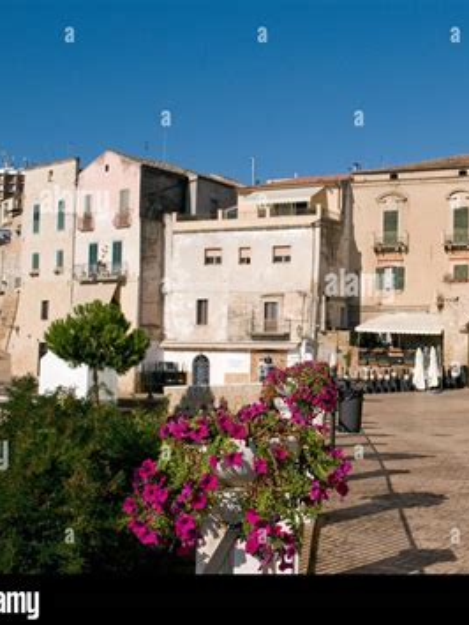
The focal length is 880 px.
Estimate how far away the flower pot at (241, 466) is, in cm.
560.2
